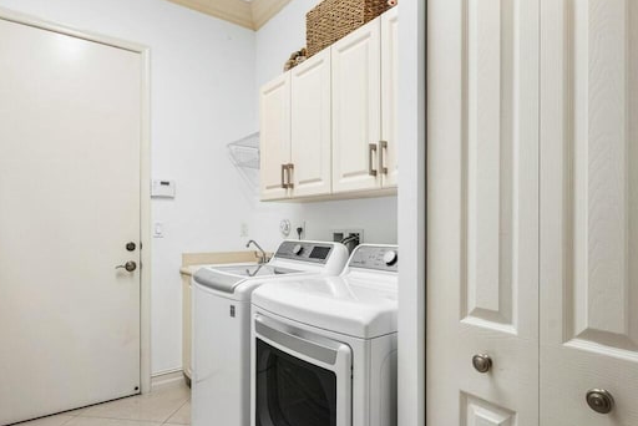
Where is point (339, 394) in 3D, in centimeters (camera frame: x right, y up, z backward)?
(6, -52, -110)

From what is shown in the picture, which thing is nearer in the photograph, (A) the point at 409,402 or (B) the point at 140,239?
(A) the point at 409,402

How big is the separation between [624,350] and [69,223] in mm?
2639

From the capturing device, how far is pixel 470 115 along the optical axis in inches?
36.7

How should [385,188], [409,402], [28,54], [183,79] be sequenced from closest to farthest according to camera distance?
[409,402] < [385,188] < [28,54] < [183,79]

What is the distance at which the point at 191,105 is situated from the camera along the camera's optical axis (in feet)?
9.43

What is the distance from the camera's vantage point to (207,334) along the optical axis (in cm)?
176

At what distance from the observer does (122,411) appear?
231 cm

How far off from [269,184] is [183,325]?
1.23m

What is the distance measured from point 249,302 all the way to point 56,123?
69.2 inches

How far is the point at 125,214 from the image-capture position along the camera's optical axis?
253 cm

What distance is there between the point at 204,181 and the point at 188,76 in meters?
0.77

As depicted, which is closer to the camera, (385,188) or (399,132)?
(399,132)

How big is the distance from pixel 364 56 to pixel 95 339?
2303 millimetres

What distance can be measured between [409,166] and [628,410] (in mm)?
642

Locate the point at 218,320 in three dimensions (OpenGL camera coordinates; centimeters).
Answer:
(-44, -47, -168)

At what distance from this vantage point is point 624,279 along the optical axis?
70 centimetres

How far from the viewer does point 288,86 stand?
224 cm

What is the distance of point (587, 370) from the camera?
2.42 feet

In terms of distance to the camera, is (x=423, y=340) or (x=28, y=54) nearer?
(x=423, y=340)

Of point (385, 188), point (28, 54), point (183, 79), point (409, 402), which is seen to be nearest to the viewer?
point (409, 402)

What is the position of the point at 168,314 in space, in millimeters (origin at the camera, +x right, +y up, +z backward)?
(-1069, -722, -2698)

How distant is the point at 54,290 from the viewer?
2.27 metres
